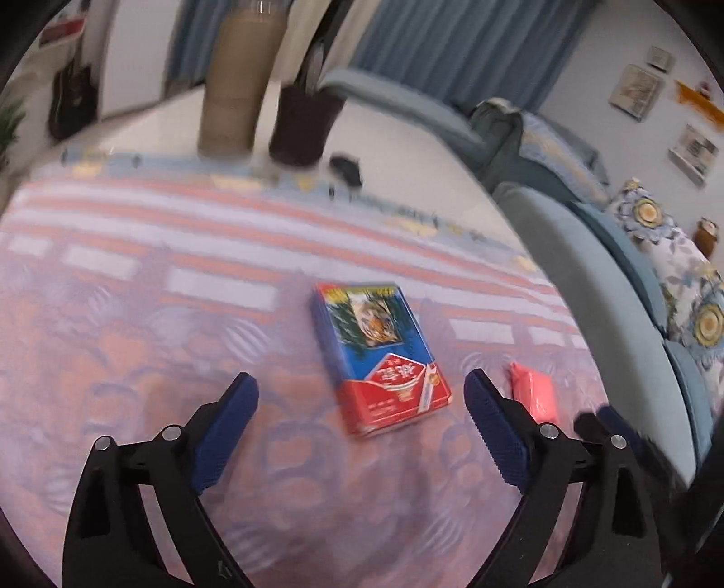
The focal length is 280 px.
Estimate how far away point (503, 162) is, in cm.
86.1
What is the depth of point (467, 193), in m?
0.469
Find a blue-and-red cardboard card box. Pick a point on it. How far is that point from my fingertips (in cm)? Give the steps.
Where the fingertips would meet: at (361, 372), depth ~ 13.1 cm
Blue-and-red cardboard card box: at (379, 355), depth ~ 14.8 cm
Ahead = object depth - fingertip depth = 14.8 - 13.1 = 1.7 cm
Right of the fingertips ~ 0.9 cm
Down from the fingertips ~ -0.4 cm
Distance = sqrt(ahead**2 + right**2 + down**2) = sqrt(1.7**2 + 0.9**2 + (-0.4)**2) = 2.0 cm
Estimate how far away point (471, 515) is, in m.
0.117
